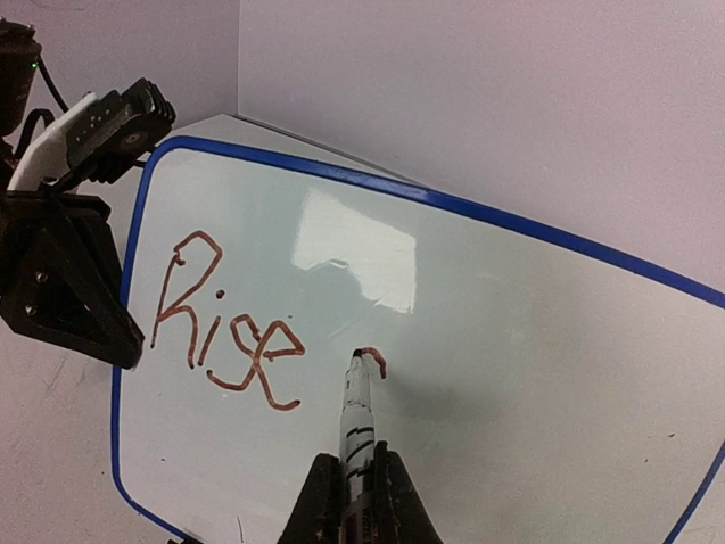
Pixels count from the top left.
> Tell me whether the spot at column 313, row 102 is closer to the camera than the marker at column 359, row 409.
No
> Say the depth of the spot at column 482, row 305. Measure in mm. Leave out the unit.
134
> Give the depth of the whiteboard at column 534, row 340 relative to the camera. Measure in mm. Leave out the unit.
131
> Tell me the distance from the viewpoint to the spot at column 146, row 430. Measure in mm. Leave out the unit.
168
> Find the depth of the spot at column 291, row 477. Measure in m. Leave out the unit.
0.155
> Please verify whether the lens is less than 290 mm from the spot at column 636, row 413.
Yes
